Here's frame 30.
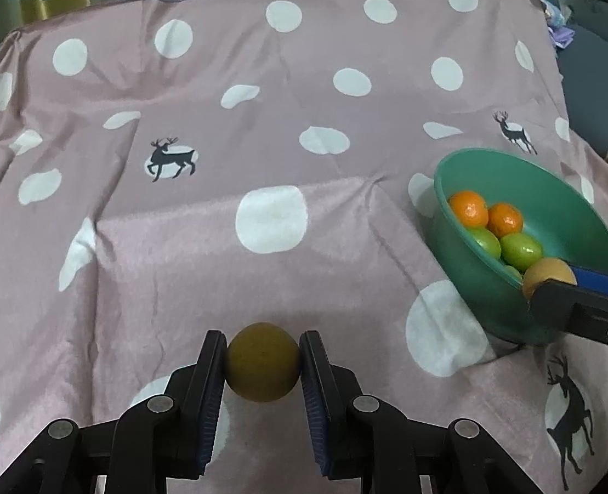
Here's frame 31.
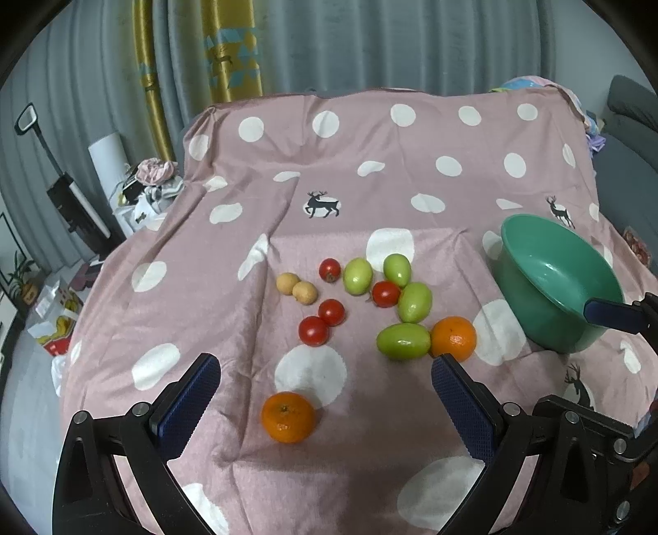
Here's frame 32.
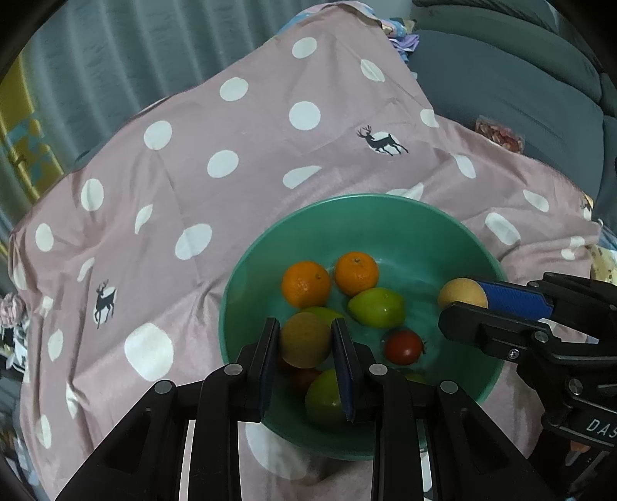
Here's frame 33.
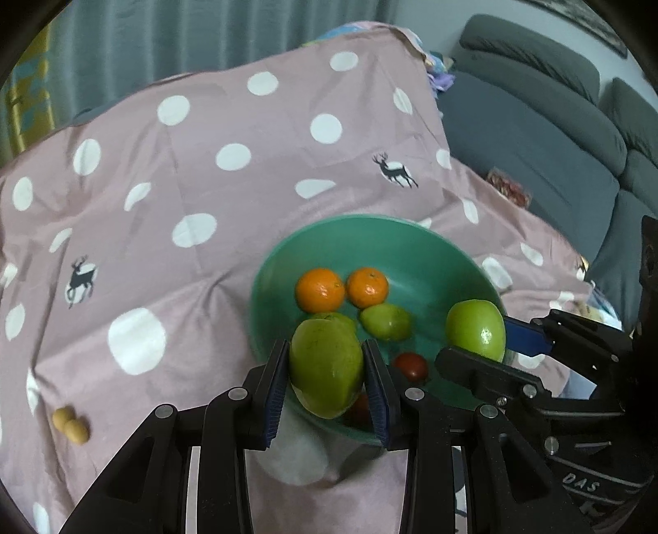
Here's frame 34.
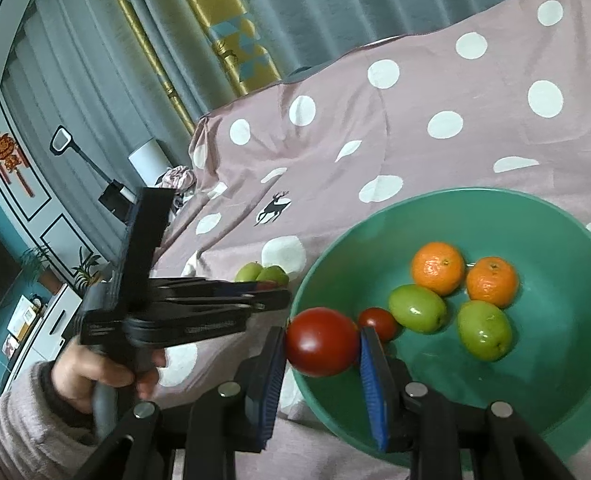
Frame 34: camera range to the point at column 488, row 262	7.1 inches
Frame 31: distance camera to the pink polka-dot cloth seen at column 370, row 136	21.7 inches
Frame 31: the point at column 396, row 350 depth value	8.5 inches
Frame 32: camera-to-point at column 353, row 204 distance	8.5 inches
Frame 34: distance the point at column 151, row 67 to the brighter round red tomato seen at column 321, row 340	60.4 inches
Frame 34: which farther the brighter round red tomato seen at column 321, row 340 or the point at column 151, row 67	the point at column 151, row 67
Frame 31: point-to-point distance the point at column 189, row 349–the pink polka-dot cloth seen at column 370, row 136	23.3 inches
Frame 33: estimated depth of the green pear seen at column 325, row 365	3.7 inches
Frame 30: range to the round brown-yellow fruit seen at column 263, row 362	4.0 inches
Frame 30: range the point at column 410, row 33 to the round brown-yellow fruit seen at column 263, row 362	26.8 inches
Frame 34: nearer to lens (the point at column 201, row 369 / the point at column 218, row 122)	the point at column 201, row 369
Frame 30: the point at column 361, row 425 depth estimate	2.9 inches
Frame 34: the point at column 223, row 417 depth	2.6 inches
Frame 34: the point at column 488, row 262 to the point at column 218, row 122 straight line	29.7 inches
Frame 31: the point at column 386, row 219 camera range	15.9 inches
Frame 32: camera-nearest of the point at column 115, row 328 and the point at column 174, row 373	the point at column 174, row 373
